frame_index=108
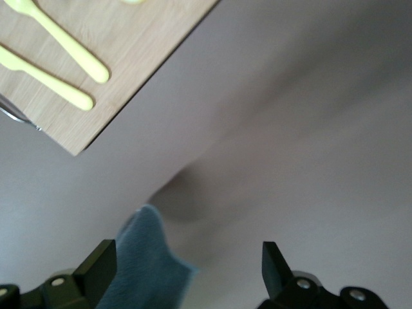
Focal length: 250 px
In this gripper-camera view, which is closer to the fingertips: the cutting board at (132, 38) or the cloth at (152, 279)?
the cloth
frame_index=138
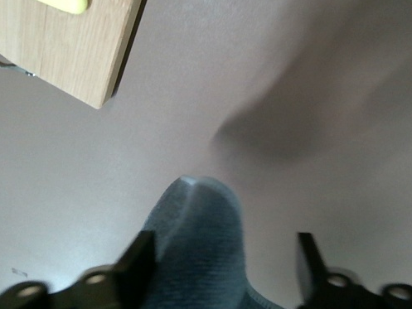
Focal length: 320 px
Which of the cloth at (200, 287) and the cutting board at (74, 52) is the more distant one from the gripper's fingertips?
the cutting board
